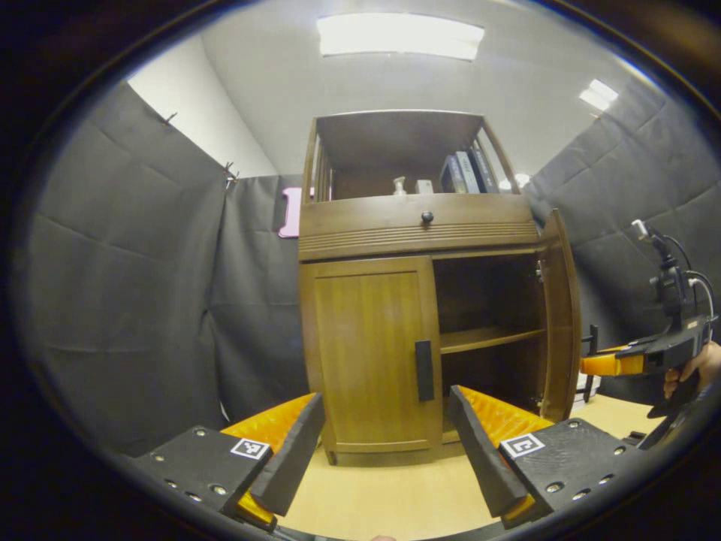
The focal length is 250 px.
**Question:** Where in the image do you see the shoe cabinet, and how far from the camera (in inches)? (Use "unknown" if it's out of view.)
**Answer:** column 421, row 300, 19.3 inches

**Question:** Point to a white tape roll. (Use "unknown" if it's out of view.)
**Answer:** unknown

